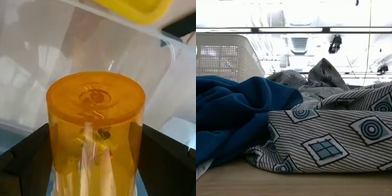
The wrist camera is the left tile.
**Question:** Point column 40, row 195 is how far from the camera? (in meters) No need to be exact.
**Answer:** 0.08 meters.

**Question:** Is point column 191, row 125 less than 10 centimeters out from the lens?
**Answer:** No.

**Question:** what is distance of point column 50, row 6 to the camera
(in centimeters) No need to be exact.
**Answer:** 14 centimeters.

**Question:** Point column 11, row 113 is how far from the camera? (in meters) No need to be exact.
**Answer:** 0.18 meters.

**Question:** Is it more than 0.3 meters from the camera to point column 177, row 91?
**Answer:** No.

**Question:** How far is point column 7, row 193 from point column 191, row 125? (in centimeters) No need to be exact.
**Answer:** 16 centimeters.

